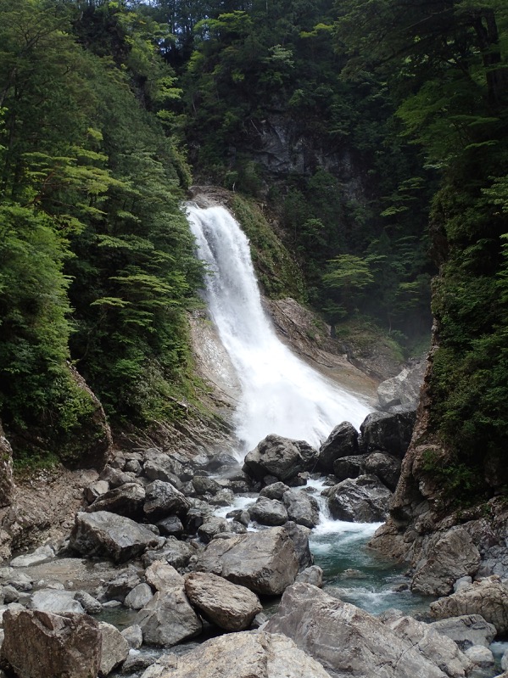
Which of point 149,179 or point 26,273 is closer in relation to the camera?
point 26,273

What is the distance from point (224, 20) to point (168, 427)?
1420 inches

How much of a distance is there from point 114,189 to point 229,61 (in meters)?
25.3

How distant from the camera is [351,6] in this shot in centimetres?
1529

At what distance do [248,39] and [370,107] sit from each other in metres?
9.89

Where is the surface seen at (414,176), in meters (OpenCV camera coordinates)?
(10.80, -10.97, 37.24)

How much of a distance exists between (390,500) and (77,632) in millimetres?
8339

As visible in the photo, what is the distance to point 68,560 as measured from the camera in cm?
1008

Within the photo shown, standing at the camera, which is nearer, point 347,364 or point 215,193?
point 347,364

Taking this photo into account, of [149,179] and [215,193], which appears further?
[215,193]

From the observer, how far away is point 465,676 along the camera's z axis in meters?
5.76

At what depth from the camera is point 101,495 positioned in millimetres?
12120

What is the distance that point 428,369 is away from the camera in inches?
497

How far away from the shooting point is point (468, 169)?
1404 centimetres

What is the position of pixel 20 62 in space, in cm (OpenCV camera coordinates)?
(-636, -754, 1507)

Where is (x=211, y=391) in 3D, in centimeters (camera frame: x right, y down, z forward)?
(-164, 204, 2142)

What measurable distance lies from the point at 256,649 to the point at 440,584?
499 centimetres

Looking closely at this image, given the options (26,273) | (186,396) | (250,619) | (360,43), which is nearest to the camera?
(250,619)

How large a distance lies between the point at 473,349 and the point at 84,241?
12395 millimetres

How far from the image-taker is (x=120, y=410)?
56.6 feet

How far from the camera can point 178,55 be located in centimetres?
4842

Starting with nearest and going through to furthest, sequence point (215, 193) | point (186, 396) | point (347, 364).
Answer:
point (186, 396)
point (347, 364)
point (215, 193)

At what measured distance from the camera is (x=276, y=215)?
37101 mm
